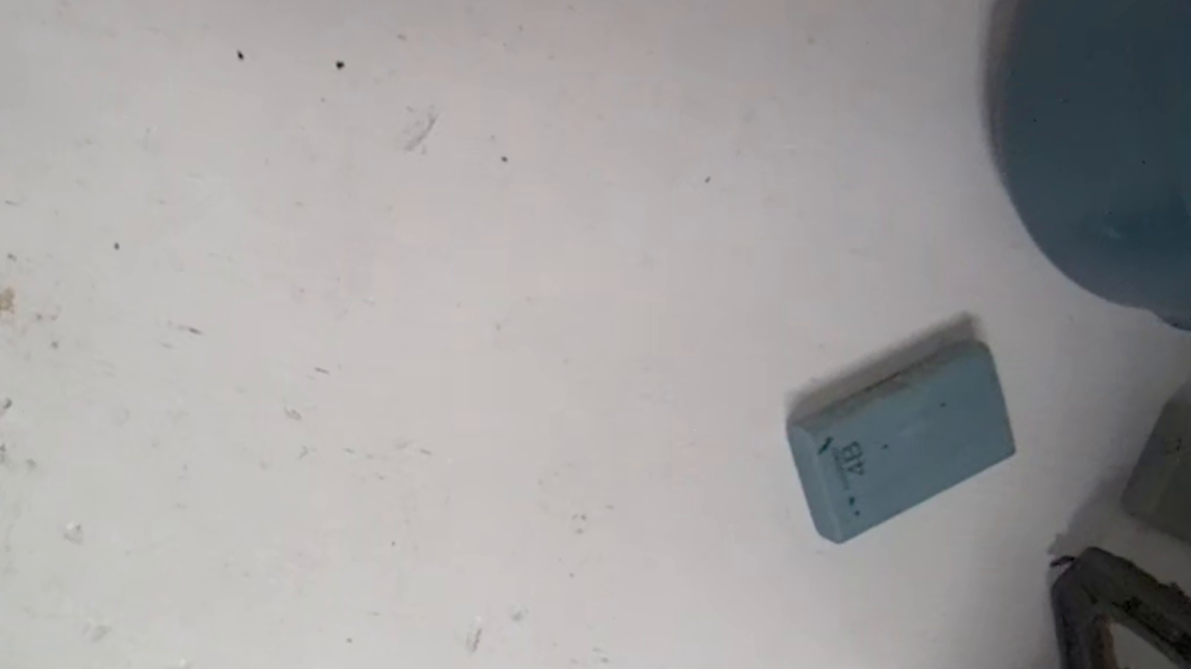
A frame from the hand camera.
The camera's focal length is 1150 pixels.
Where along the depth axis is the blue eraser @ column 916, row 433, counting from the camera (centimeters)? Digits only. 24.0
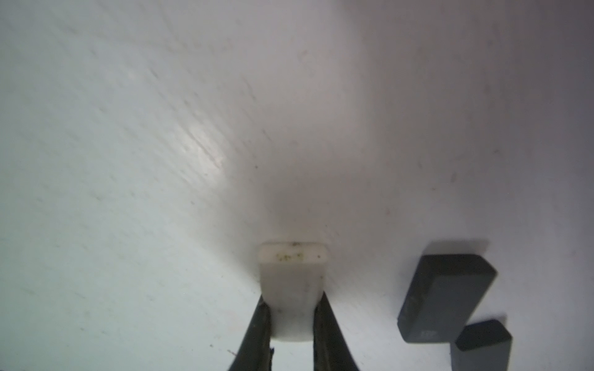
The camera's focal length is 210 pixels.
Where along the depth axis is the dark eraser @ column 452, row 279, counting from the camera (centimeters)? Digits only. 7.5
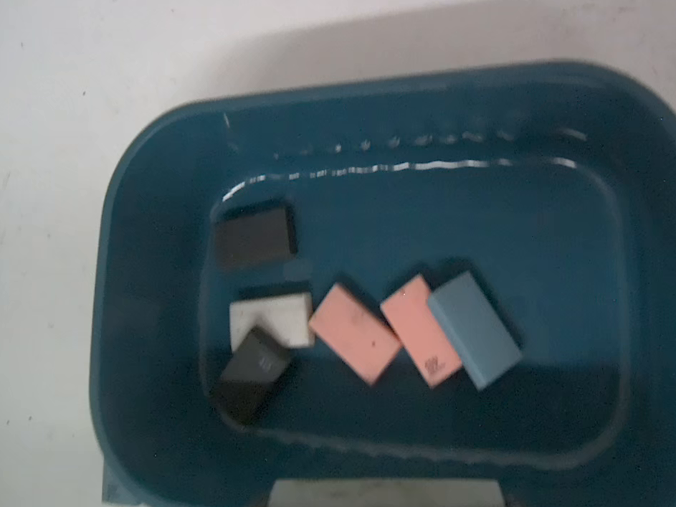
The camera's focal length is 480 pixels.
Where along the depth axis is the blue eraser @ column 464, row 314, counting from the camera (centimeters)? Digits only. 21.9
